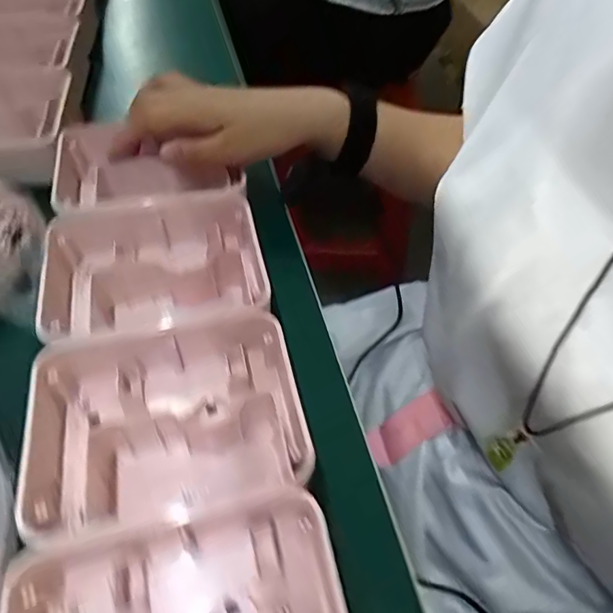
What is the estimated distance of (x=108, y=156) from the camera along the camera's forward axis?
331 mm

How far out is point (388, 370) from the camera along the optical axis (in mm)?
399

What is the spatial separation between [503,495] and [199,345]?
0.227 metres

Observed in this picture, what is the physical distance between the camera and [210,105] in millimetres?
316

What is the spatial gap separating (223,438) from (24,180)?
0.848 ft

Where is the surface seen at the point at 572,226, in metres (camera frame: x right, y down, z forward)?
(0.119, -0.036, 0.212)

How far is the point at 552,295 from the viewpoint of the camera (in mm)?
221

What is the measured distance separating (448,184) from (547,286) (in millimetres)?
109

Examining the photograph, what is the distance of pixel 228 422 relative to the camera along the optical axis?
0.816 ft

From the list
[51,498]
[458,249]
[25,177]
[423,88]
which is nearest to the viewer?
[51,498]

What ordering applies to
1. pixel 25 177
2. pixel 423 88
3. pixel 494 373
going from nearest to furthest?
pixel 494 373
pixel 25 177
pixel 423 88

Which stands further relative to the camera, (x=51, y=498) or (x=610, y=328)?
(x=51, y=498)

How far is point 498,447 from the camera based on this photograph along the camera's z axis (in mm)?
276

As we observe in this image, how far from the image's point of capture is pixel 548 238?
0.222 m

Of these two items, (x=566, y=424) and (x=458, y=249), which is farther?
(x=458, y=249)

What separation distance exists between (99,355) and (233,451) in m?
0.086

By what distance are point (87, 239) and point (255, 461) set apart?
0.184 m

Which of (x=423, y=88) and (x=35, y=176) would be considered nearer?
(x=35, y=176)

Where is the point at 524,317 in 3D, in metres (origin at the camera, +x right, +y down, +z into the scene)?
(0.109, 0.006, 0.236)

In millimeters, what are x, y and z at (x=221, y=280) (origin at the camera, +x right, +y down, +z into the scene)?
(-55, -17, 307)

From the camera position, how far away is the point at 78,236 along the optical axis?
305mm

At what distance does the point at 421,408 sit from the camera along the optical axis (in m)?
0.357
